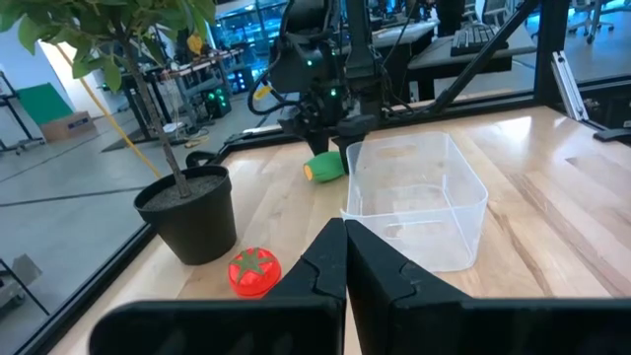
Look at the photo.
Would pushing the tomato at pixel x=254, y=265 toward the gripper mean moving it rightward in the camera's view?
yes

If the photo were mistakenly rotated 180 degrees and then flipped left-to-right, which side of centre would the potted plant be on, left or right?
left

If the dark pot at pixel x=193, y=225 were slid straight up to the top edge of the photo, would it still be in the right half?
no

